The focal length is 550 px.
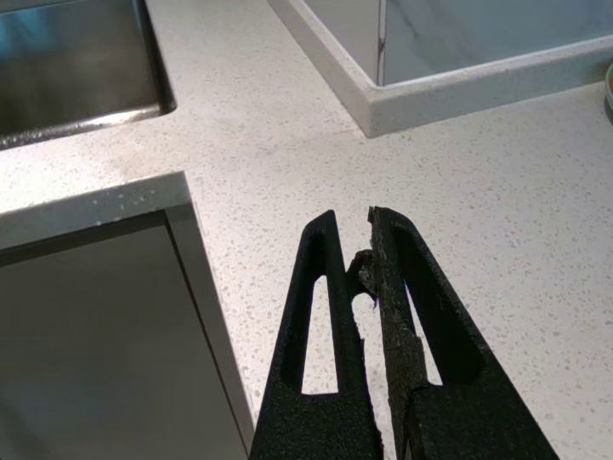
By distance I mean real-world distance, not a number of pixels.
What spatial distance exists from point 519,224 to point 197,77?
1.280ft

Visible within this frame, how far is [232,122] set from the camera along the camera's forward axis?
0.561 meters

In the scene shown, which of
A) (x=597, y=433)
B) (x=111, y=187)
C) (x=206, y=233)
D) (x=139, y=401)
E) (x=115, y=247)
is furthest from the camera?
(x=139, y=401)

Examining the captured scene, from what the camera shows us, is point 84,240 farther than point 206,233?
Yes

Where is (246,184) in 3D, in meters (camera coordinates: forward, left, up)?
(0.488, 0.053, 0.040)

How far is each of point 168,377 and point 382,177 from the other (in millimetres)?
436

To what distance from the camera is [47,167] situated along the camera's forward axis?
1.716ft

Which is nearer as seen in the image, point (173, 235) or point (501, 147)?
point (501, 147)

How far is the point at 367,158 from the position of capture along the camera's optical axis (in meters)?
0.503

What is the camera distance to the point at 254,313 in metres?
0.387

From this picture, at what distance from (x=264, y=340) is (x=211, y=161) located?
0.207 metres

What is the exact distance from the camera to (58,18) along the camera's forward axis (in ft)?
2.731

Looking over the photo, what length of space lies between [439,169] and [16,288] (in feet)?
1.415

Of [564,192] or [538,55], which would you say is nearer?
[564,192]

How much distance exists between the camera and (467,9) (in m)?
0.482

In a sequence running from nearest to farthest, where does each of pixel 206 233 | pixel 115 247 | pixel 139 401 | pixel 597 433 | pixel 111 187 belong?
pixel 597 433
pixel 206 233
pixel 111 187
pixel 115 247
pixel 139 401

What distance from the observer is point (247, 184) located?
0.488m

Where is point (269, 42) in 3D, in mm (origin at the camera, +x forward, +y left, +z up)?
(678, 44, 229)

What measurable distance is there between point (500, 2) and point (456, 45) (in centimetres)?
5.1

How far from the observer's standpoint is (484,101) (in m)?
0.540

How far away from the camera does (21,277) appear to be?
548 mm

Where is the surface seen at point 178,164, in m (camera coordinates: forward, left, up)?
(0.515, 0.119, 0.061)

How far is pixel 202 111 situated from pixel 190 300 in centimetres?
22.2
